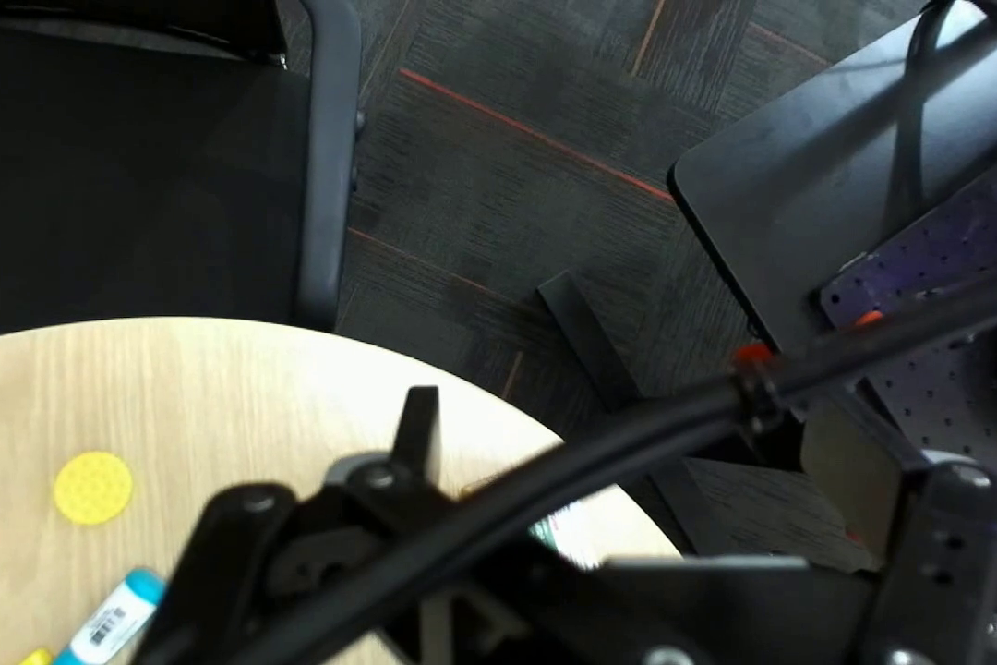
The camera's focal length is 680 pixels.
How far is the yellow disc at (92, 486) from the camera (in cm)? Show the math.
Actual size ≈ 4.8 cm
Opposite edges: (92, 451), (92, 525)
Apparent size = 525 - 451 = 74 px
Depth = focal length * actual size / apparent size = 680 * 4.8 / 74 = 44.1 cm
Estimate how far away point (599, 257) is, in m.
1.316
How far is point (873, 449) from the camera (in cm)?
13.3
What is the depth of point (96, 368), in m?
0.455
